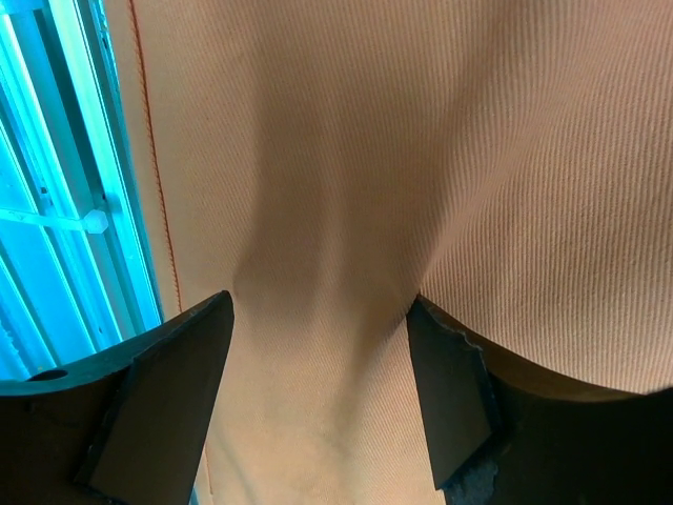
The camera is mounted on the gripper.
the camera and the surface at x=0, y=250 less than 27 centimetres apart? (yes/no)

Yes

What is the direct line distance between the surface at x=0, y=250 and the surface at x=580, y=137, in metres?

About 0.220 metres

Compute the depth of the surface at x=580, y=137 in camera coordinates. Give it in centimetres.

About 10.5 centimetres

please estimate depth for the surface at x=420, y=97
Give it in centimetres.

About 10.6 centimetres

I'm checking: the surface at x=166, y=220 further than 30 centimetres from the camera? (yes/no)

No

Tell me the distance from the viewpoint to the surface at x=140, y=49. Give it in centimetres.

About 11.4 centimetres

